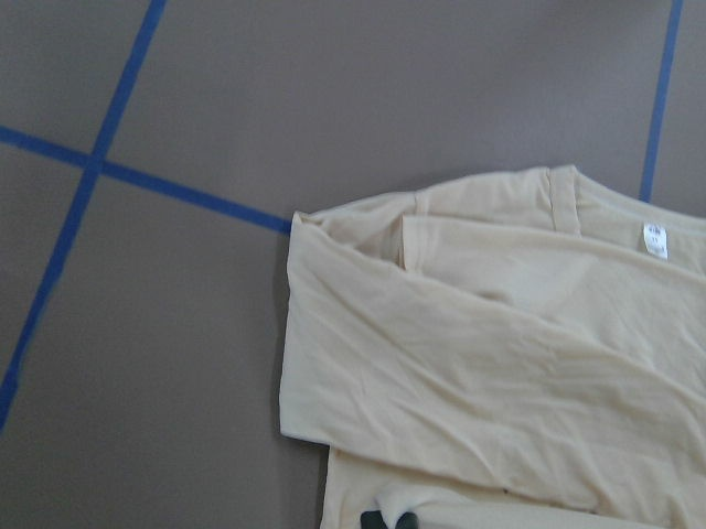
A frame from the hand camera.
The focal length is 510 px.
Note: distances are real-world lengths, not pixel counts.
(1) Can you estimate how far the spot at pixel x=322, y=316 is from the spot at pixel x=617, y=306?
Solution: That's roughly 7.5 inches.
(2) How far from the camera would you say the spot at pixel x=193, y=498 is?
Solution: Its depth is about 10.5 inches.
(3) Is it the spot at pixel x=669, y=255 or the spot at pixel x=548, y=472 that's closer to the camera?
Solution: The spot at pixel x=548, y=472 is in front.
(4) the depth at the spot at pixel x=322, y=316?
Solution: The depth is 11.6 inches.
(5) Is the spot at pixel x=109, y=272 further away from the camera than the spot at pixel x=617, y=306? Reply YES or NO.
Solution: NO
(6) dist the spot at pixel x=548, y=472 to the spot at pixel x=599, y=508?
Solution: ~1.5 inches
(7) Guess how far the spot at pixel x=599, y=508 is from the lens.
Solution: I'd say 11.7 inches.
